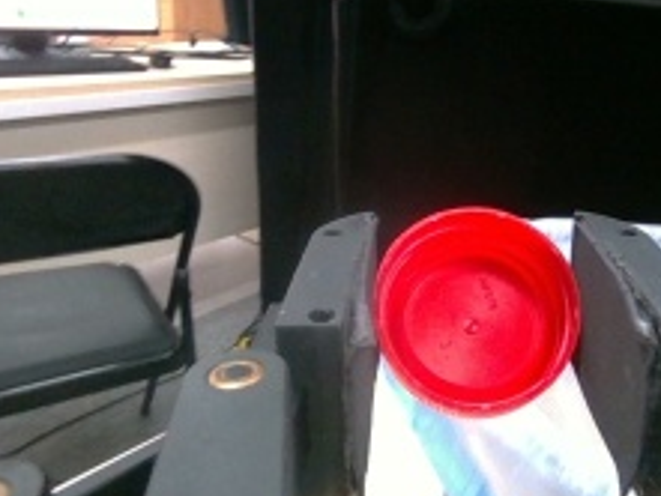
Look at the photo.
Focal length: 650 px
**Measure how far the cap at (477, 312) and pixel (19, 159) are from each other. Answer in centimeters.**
91.3cm

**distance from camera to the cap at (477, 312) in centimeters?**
10.2cm

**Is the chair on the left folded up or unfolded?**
Unfolded

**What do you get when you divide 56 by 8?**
Dividing 56 by 8 gives 7.

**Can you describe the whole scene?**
In the foreground, a dark gray gripper has a round red plastic cap between its jaws, with a white and light blue material below it. Behind it on the left are a black folding chair and a light-colored desk with part of a monitor on it. A large black surface fills the background on the right.

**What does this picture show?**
A robotic gripper with dark jaws is holding a round red plastic cap, with a black chair and a desk in the background.

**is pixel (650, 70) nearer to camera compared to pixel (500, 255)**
no

